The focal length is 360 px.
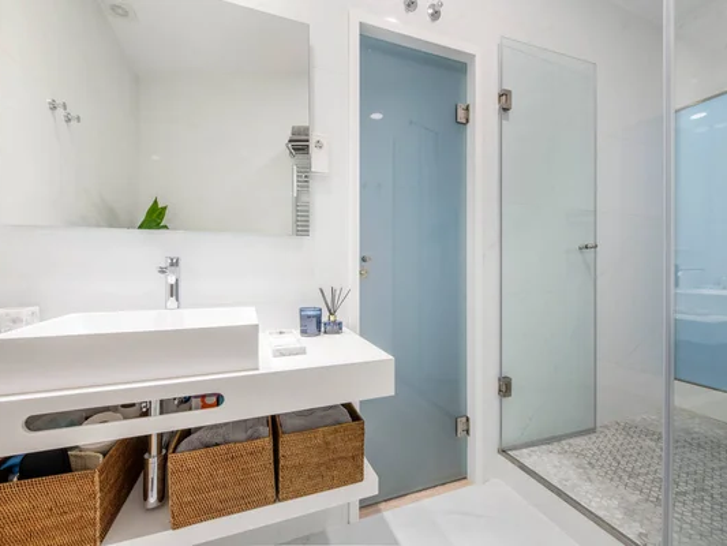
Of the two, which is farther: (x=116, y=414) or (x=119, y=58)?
(x=119, y=58)

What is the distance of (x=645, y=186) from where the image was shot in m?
1.97

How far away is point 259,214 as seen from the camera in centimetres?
129

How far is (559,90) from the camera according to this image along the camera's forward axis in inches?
72.1

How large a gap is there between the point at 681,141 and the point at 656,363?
1295mm

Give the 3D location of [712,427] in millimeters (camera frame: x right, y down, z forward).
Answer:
(1418, 628, 1410)

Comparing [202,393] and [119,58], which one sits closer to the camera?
[202,393]

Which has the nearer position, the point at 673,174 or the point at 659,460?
the point at 673,174

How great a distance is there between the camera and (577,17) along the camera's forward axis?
1.86 m

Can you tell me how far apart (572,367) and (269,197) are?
1761 mm

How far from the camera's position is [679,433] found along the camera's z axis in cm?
123

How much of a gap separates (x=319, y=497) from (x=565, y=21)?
2.41 metres

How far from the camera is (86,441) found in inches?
28.9

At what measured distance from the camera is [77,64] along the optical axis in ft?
3.61

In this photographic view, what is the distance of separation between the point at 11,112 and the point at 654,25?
297cm

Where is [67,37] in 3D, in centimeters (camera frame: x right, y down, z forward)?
(-88, -70, 109)

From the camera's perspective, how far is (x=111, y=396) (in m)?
0.73

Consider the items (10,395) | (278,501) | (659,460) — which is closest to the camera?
(10,395)

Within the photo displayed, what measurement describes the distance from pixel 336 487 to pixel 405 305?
0.90 metres

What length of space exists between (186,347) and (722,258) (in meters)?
1.84

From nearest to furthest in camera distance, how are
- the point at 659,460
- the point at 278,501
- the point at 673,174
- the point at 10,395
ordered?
the point at 10,395, the point at 278,501, the point at 673,174, the point at 659,460

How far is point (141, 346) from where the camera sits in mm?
770

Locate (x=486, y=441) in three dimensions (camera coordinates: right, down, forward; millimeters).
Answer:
(595, 813, 1706)
